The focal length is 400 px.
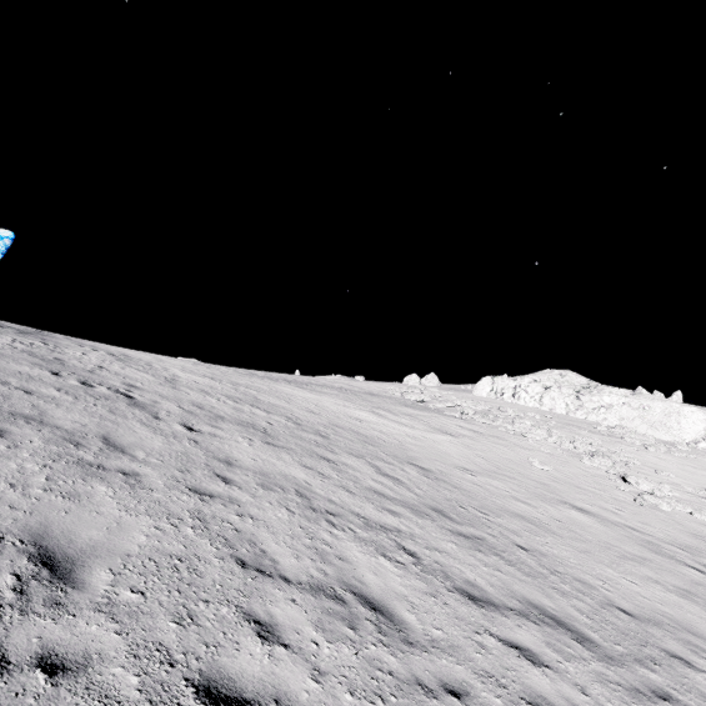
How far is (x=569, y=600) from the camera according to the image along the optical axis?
8.65 meters

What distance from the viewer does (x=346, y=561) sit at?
6.93 meters

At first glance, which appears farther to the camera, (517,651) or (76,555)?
(517,651)

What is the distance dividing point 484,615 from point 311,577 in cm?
307

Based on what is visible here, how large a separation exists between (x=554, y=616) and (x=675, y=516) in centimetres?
1531

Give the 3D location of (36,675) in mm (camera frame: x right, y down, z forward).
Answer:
(-2443, 2490, 3169)

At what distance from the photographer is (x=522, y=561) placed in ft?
32.2

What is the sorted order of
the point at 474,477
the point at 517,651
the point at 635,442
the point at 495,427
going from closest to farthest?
1. the point at 517,651
2. the point at 474,477
3. the point at 495,427
4. the point at 635,442

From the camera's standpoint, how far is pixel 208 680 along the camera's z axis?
371 cm

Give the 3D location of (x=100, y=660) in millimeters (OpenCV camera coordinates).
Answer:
(-2149, 2615, 3491)

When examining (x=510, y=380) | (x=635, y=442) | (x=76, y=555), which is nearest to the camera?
(x=76, y=555)

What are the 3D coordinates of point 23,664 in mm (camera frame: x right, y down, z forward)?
(-2587, 2439, 3210)

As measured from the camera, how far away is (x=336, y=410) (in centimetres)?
2314

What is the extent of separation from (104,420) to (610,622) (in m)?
11.8

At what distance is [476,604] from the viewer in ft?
23.4

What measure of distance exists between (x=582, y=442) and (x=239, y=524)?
26.6 metres

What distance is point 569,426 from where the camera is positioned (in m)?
33.1

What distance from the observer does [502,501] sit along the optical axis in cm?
1440

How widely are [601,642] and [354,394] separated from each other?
83.3 feet

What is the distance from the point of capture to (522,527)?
12.3 meters

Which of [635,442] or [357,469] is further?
[635,442]

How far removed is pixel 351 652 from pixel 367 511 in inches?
191

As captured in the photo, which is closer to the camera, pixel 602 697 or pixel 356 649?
pixel 356 649
